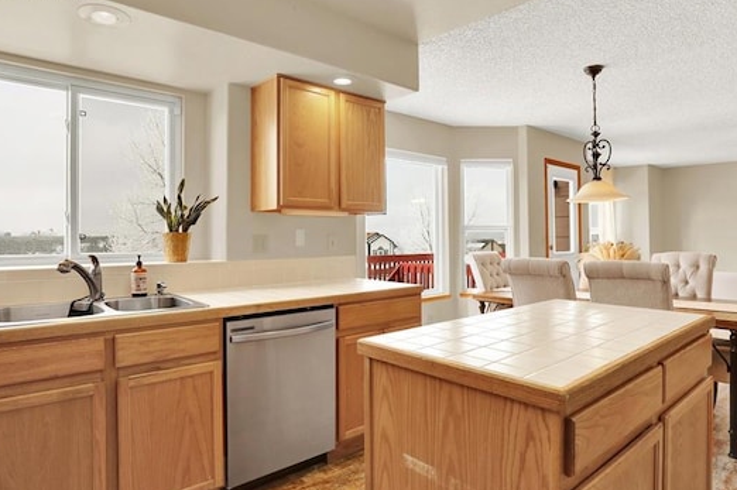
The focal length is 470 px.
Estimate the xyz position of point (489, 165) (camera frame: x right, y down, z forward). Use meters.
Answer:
(1.37, -0.90, 5.39)

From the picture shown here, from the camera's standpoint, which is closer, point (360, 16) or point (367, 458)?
point (367, 458)

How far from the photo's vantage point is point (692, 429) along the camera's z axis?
63.0 inches

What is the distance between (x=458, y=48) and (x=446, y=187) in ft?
6.86

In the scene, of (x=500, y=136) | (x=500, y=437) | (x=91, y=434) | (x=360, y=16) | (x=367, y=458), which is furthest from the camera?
(x=500, y=136)

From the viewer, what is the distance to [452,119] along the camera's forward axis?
4.95 metres

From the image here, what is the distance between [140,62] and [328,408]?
211 centimetres

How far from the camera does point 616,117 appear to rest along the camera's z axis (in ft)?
16.3

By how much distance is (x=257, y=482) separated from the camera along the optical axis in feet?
7.71

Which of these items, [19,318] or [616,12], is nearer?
[19,318]

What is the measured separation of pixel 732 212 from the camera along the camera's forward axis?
26.4 ft

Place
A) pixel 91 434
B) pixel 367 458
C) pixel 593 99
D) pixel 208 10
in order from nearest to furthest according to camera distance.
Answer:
pixel 367 458
pixel 91 434
pixel 208 10
pixel 593 99

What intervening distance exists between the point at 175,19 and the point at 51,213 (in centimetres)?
132

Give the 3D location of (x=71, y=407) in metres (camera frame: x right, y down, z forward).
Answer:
(-1.11, 0.61, 1.76)

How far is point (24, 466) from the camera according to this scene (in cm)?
167

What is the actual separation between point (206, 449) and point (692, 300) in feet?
11.4

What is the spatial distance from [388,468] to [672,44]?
323 centimetres

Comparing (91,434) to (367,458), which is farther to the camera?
(91,434)

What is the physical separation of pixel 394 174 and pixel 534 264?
2016 mm

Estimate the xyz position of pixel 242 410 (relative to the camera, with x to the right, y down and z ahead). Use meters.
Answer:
(-0.59, 0.77, 2.20)

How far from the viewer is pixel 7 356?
1632mm

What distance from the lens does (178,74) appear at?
2.71m

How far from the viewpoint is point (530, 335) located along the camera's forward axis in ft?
4.90
